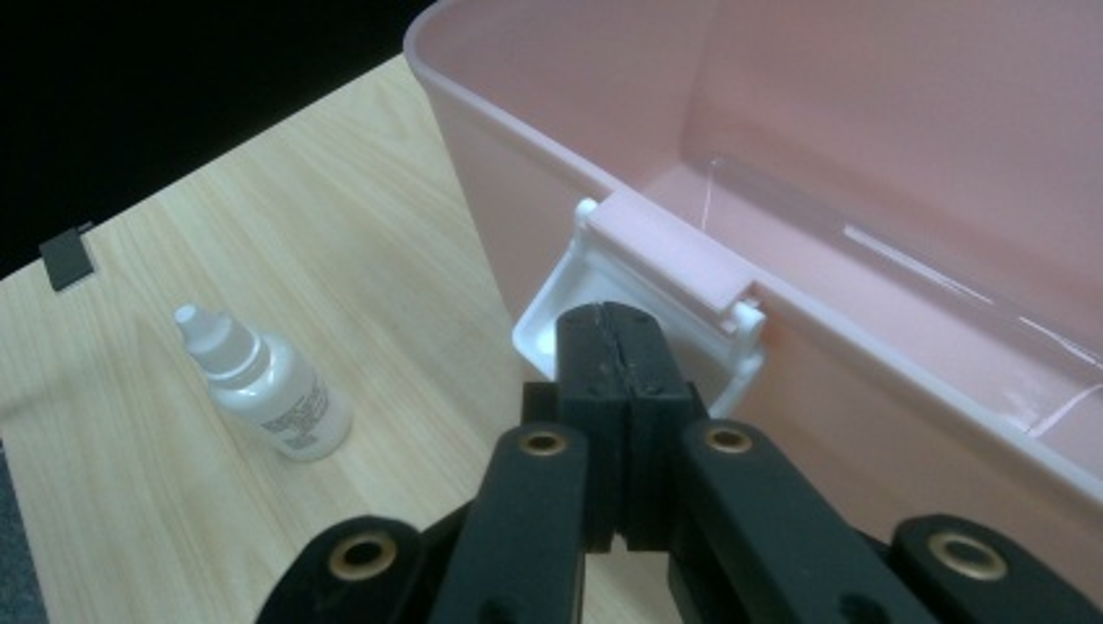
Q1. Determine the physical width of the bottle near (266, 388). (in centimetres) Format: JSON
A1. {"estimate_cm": 2.9}

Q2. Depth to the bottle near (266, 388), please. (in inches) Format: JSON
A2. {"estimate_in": 7.5}

